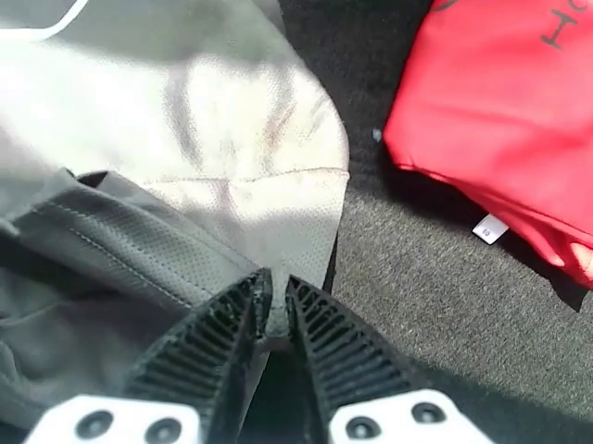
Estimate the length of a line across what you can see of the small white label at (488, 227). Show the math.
Actual size ≈ 1.5 cm
Endpoints: (481, 220), (499, 238)
Apparent size = √((499 − 481)² + (238 − 220)²) = 25 px
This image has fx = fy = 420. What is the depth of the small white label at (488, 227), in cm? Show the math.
Depth = focal length × actual size ÷ apparent size = 420 × 1.5 ÷ 25 = 25.2 cm
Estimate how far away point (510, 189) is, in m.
0.216
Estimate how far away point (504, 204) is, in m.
0.221
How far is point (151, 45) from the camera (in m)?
0.205
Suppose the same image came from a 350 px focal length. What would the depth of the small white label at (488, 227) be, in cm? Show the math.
Depth = focal length × actual size ÷ apparent size = 350 × 1.5 ÷ 25 = 21.0 cm
